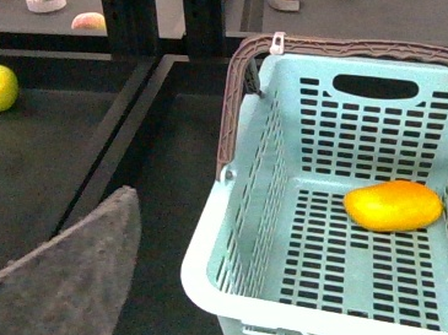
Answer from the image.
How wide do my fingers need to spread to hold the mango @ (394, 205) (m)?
Probably around 0.063 m.

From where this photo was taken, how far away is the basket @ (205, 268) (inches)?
I'd estimate 14.1 in.

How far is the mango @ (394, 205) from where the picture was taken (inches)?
I'd say 23.7 in.

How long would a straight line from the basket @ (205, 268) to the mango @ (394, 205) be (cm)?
They're about 32.0 cm apart.

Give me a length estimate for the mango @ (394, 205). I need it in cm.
Looks like 12.1 cm.

